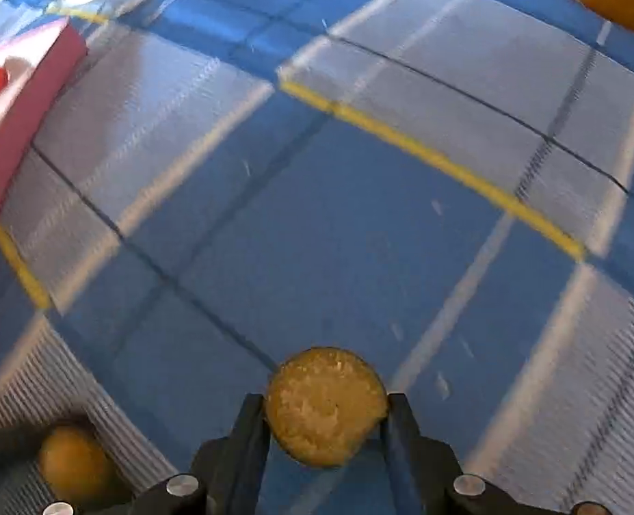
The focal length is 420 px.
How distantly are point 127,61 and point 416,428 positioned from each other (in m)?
0.26

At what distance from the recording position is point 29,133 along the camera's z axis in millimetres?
208

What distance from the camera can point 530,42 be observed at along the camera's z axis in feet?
0.68

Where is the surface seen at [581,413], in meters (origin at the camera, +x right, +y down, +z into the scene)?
(0.096, 0.055, 0.123)

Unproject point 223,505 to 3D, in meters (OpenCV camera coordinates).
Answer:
(-0.019, 0.048, 0.070)

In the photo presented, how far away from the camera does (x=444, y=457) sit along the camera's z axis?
85 millimetres

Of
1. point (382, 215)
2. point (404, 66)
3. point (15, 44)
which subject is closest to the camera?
point (382, 215)

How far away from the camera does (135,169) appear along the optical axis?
0.623 feet

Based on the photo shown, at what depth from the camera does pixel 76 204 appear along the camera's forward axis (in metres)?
0.18

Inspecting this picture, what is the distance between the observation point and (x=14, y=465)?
11.8 centimetres

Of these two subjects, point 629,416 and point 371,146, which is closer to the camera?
point 629,416

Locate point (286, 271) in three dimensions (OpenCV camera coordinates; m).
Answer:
(-0.011, 0.005, 0.159)

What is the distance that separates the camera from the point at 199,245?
168 millimetres

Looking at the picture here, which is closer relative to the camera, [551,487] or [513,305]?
[551,487]

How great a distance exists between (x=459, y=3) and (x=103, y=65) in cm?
23.6

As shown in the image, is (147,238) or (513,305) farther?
(147,238)

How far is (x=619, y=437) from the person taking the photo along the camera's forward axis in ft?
0.38

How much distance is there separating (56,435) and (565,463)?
0.607 feet

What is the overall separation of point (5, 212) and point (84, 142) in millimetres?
61

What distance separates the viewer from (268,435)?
10.9cm

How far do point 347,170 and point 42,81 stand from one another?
206 millimetres

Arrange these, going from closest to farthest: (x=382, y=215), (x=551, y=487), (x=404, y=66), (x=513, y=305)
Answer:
1. (x=551, y=487)
2. (x=513, y=305)
3. (x=382, y=215)
4. (x=404, y=66)

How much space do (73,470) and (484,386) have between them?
0.15 metres
